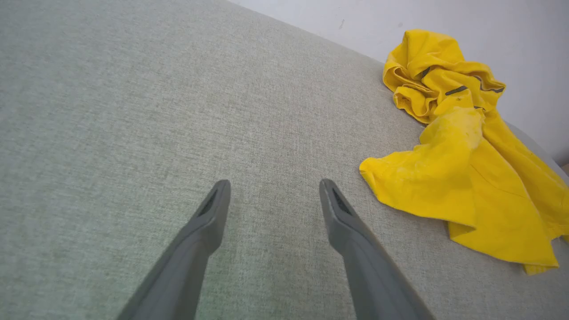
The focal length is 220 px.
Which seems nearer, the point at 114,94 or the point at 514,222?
the point at 114,94

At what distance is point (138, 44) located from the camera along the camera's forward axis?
18.0cm

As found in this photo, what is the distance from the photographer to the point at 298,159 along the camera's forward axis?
0.16m

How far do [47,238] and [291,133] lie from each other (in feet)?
0.48

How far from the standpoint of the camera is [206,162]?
0.14 m

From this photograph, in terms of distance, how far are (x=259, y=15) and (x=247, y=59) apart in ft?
0.46

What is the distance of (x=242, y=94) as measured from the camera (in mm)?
179

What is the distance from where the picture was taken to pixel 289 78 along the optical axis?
0.705 feet

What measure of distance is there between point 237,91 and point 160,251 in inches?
4.92

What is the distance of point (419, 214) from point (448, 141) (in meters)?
0.06

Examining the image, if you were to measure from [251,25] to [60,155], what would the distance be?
0.794 ft

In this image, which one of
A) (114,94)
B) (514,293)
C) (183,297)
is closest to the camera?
(183,297)

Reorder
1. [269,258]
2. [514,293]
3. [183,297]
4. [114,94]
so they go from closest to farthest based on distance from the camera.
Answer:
1. [183,297]
2. [269,258]
3. [114,94]
4. [514,293]

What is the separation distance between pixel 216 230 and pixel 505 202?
24.0 cm

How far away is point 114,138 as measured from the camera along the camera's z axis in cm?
12.6

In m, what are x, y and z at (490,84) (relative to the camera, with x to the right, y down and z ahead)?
(0.241, -0.080, 0.243)

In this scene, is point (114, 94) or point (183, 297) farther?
point (114, 94)

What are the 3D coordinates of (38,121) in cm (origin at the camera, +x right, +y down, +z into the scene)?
(-14.0, -1.9, 11.9)

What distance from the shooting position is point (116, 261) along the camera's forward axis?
9.9cm

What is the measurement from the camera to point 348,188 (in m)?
0.16

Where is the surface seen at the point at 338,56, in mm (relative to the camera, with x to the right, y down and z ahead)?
(74, -131, 294)

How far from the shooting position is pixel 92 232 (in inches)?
3.98

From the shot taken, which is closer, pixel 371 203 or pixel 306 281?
pixel 306 281
